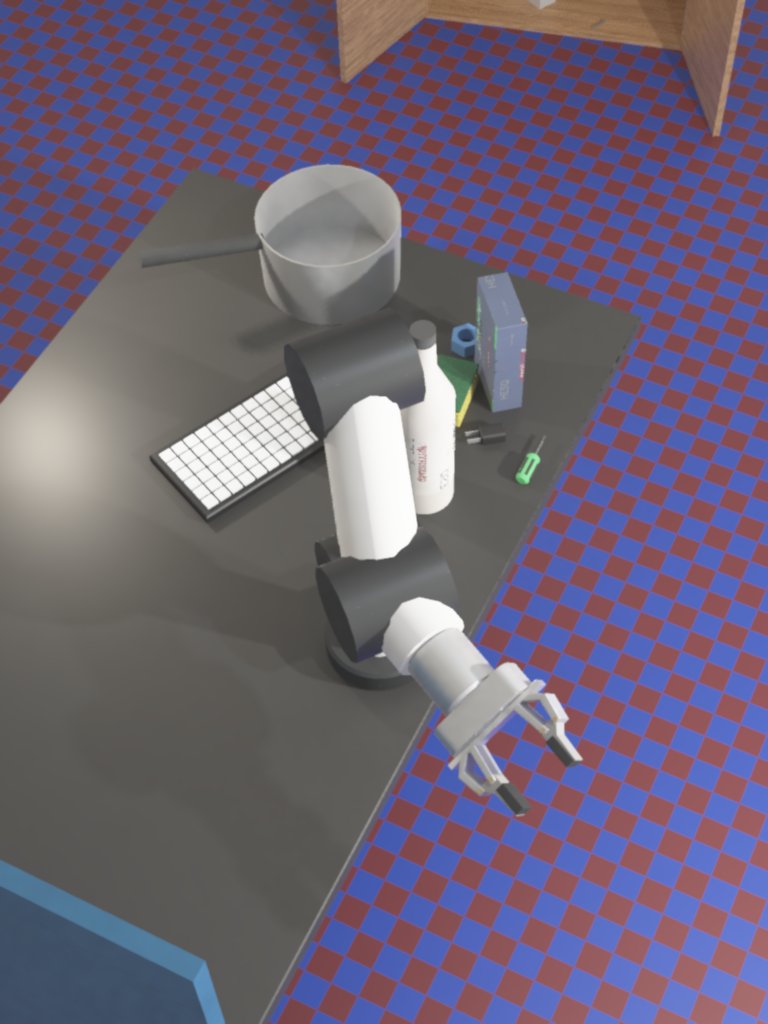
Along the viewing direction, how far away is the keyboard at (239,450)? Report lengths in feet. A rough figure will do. about 7 feet
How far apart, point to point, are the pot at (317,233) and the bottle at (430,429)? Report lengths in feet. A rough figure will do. about 2 feet
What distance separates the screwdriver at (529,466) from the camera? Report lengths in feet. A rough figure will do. about 7 feet
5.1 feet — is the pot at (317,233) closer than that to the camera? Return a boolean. false
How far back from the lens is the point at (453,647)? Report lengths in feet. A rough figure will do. about 5 feet
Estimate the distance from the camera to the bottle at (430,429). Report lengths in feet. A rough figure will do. about 6 feet
